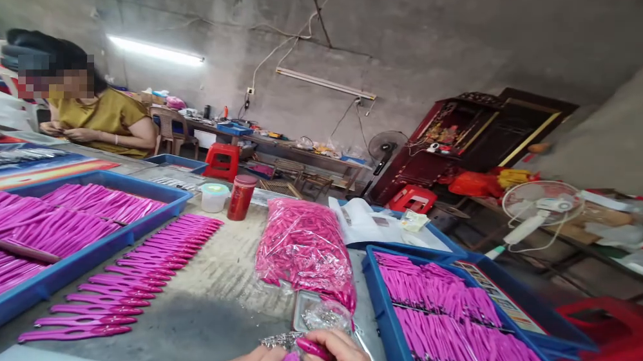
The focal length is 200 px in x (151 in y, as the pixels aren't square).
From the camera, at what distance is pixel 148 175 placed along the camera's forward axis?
71.4 cm

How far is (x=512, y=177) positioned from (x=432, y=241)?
95.59 inches

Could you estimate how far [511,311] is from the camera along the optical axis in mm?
719

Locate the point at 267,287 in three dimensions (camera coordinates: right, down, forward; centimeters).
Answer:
(-11.4, 30.4, 38.9)

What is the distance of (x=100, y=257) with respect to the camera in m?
0.313

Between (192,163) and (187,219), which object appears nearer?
(187,219)

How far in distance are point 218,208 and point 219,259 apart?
9.43 inches

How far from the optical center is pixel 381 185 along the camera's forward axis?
3.114m

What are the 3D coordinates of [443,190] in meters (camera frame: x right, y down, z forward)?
(1.892, 0.226, 3.439)

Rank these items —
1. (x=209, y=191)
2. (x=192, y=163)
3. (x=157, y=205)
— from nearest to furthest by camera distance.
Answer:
(x=157, y=205)
(x=209, y=191)
(x=192, y=163)

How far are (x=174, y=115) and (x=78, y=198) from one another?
1.997 meters

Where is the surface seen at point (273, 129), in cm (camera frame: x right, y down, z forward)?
(-68.6, -95.3, 287.7)

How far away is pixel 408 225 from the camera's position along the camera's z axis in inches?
35.32

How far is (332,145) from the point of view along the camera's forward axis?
9.046 ft

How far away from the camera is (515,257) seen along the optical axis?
258.4 cm

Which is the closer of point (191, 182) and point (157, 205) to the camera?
point (157, 205)

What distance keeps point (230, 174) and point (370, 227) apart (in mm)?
2084

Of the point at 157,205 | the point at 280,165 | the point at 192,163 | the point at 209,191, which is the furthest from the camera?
the point at 280,165

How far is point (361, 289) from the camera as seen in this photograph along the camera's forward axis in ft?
1.587

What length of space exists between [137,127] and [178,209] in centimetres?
87.7

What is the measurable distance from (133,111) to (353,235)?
49.95 inches

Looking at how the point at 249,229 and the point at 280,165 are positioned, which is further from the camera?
the point at 280,165

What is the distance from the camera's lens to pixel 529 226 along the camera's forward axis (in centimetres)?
165.8
